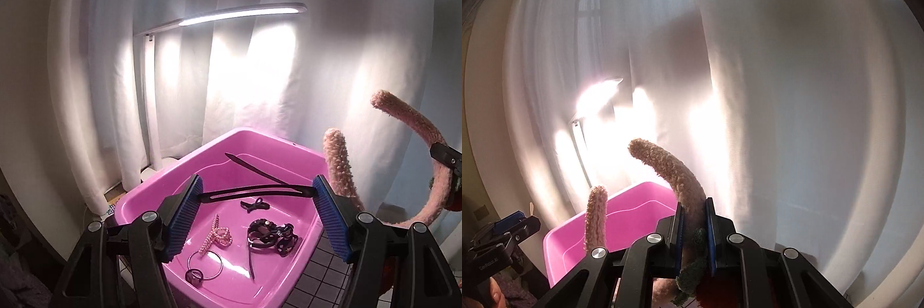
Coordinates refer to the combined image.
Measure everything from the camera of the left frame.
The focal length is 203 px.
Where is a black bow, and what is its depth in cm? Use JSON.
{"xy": [255, 204], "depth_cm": 49.1}
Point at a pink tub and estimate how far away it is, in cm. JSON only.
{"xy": [292, 148], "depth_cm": 44.1}
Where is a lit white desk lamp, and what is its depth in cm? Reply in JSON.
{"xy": [241, 12], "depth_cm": 28.4}
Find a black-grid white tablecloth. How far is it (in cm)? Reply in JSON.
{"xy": [323, 283], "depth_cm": 30.5}
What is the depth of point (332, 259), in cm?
36.0
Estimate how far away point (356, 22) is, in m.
0.327
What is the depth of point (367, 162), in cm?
34.4
